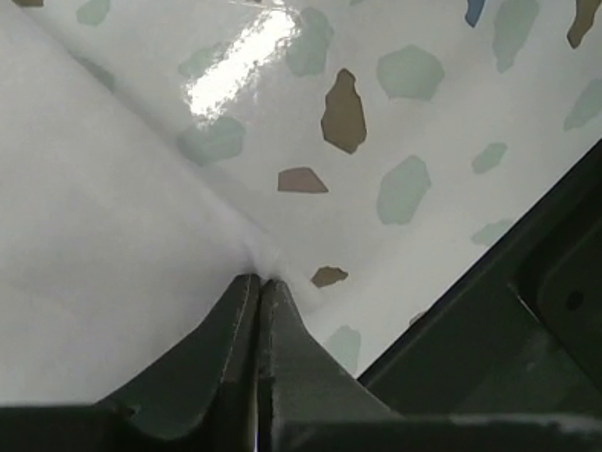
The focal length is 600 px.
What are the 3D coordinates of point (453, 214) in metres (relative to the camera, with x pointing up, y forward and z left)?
(0.003, 0.167, -0.043)

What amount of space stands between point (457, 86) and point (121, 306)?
102 mm

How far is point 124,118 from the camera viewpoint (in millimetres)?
130

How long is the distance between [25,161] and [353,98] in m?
0.077

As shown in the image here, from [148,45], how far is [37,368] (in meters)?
0.081

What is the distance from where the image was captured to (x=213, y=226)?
0.145 m

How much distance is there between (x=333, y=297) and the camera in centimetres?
16.4

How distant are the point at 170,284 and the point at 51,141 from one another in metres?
0.044

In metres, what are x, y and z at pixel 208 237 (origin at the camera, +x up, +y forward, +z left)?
(-0.003, 0.146, 0.023)

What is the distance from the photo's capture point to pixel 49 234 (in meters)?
0.133

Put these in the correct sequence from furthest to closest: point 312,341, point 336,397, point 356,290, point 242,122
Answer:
point 356,290 → point 242,122 → point 312,341 → point 336,397

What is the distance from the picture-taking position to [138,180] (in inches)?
5.35

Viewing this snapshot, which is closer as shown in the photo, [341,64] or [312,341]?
[312,341]

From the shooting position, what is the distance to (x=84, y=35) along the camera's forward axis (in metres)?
0.122

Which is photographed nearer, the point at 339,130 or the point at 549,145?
the point at 339,130

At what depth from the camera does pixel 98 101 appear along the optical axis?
0.418 ft

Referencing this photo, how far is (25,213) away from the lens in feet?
0.427

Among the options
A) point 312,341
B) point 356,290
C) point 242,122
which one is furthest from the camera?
point 356,290

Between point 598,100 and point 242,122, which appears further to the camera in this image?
point 598,100

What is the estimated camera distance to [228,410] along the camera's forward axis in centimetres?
7.7

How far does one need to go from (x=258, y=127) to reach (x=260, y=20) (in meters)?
0.025

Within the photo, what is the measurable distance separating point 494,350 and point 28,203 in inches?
5.49

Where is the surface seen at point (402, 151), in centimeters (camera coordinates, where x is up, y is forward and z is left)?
(2.0, 15.6, -2.7)
